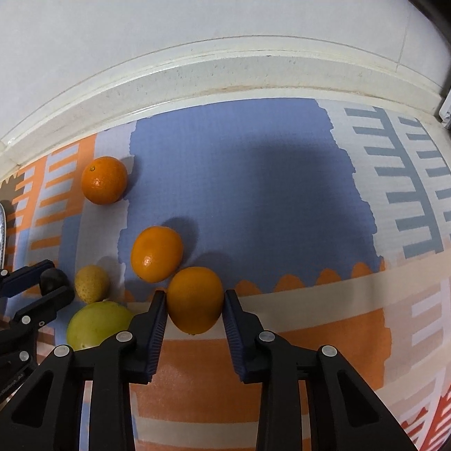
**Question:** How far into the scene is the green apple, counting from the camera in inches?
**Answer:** 3.9 inches from the camera.

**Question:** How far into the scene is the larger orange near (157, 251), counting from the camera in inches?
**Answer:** 4.7 inches from the camera.

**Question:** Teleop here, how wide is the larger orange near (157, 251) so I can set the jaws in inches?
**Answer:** That'd be about 1.2 inches.

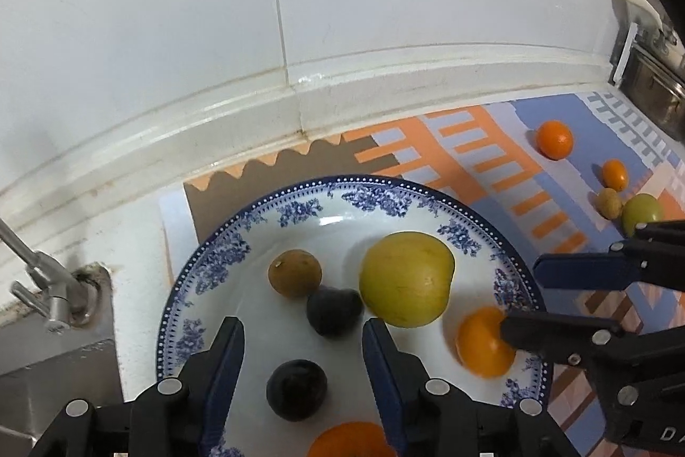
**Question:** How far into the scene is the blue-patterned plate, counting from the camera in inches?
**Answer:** 8.2 inches from the camera.

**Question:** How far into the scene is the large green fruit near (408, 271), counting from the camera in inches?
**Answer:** 5.5 inches from the camera.

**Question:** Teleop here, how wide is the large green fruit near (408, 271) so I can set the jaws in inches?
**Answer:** That'd be about 1.7 inches.

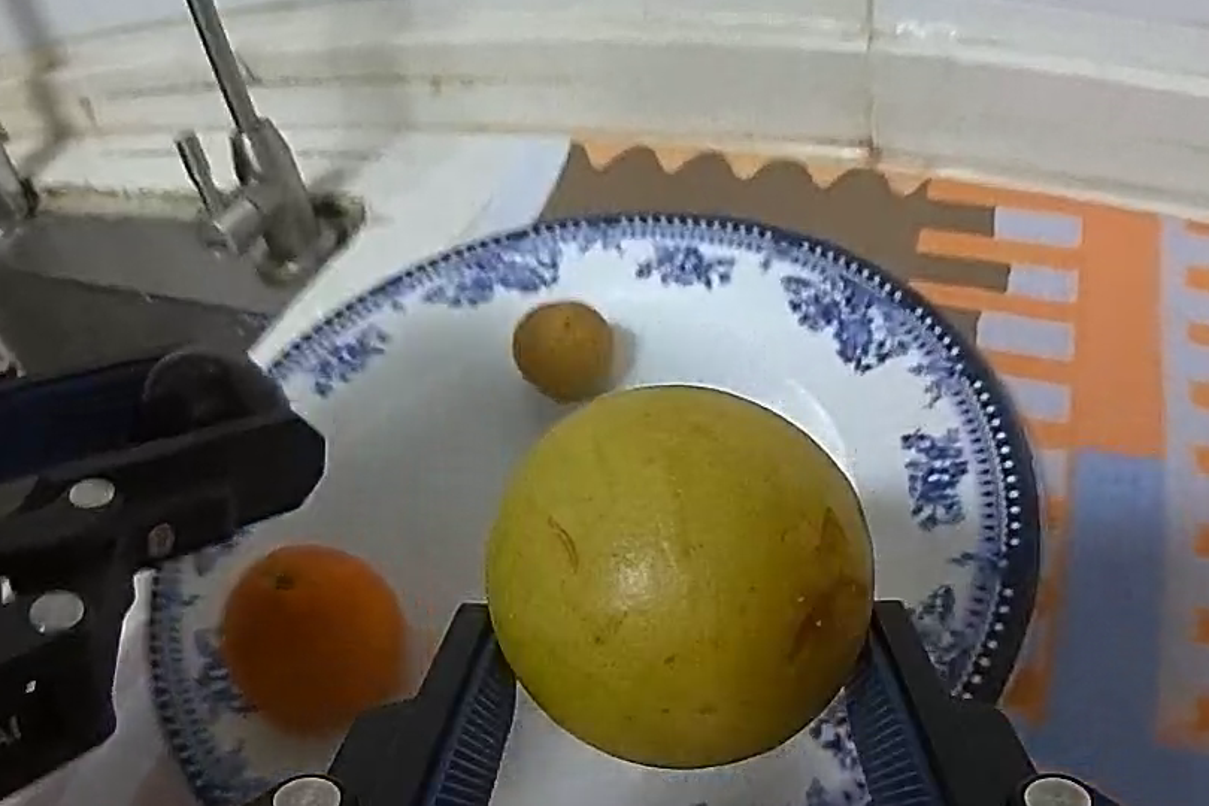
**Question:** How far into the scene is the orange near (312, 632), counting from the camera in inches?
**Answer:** 6.6 inches from the camera.

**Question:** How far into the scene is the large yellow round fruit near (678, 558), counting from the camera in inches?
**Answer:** 3.7 inches from the camera.

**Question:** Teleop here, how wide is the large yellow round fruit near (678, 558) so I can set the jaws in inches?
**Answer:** That'd be about 1.7 inches.

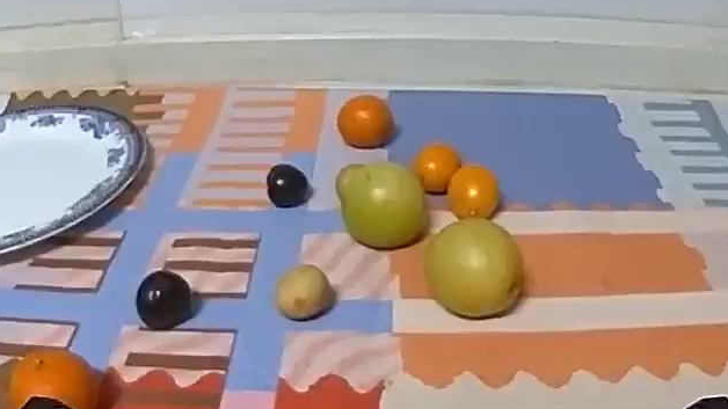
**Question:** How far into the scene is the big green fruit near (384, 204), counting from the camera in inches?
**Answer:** 15.6 inches from the camera.

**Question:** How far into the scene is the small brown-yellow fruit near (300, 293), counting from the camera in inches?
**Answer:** 13.8 inches from the camera.

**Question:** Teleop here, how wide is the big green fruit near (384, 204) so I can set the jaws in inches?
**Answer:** That'd be about 1.9 inches.

